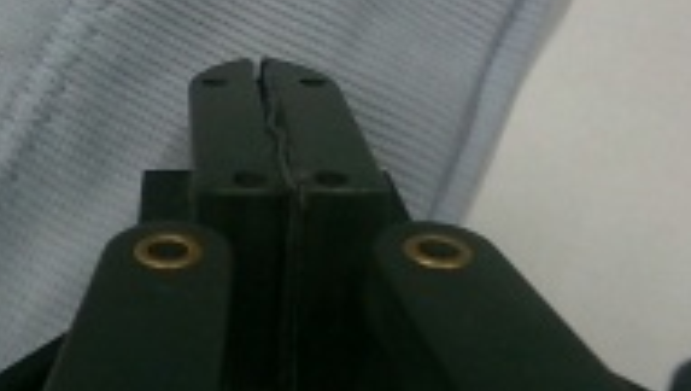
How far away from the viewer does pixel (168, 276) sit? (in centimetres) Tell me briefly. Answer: Measured from the camera, pixel (168, 276) is 6.7 cm away.
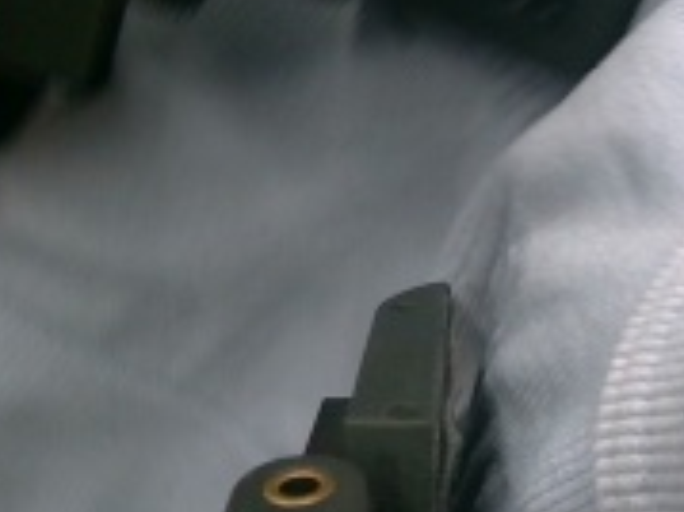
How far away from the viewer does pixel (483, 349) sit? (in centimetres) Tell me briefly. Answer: Measured from the camera, pixel (483, 349) is 8.9 cm away.
